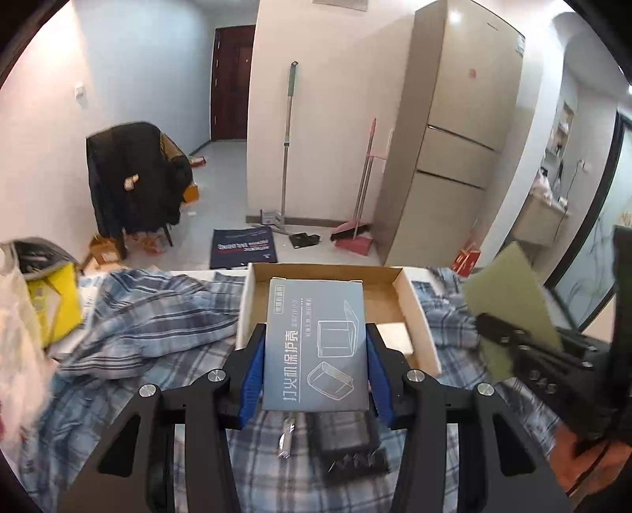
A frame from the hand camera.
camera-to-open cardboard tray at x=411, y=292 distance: 342 mm
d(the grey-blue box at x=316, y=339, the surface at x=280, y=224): 1678 mm
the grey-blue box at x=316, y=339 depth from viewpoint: 102 mm
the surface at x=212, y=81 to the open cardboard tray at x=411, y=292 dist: 4366 mm
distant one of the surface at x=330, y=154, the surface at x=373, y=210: the surface at x=373, y=210
